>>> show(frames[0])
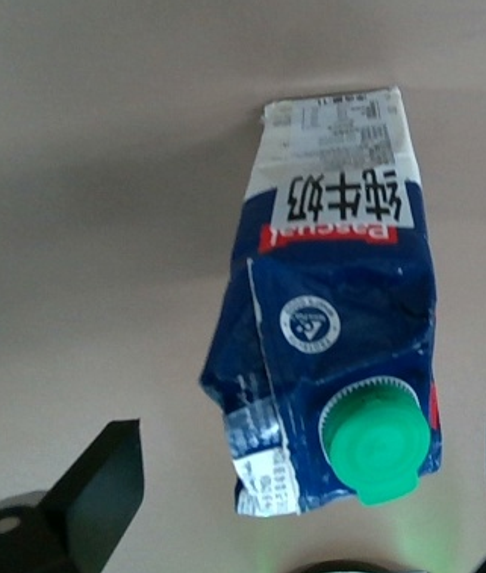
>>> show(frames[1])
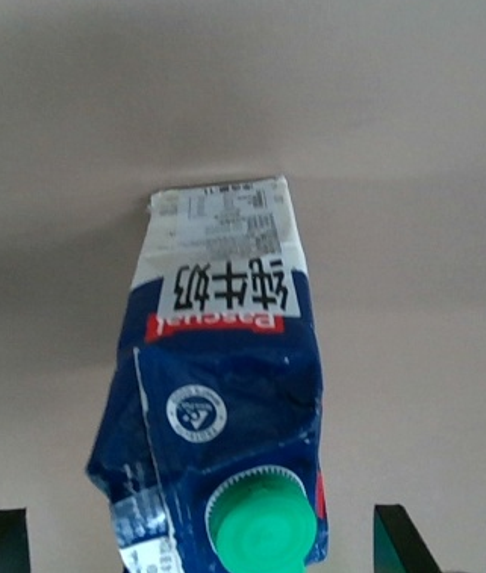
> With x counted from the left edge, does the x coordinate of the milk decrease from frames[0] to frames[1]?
Yes
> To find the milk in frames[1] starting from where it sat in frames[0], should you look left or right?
Left
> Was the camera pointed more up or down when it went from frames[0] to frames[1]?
Up
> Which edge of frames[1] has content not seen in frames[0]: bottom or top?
Top
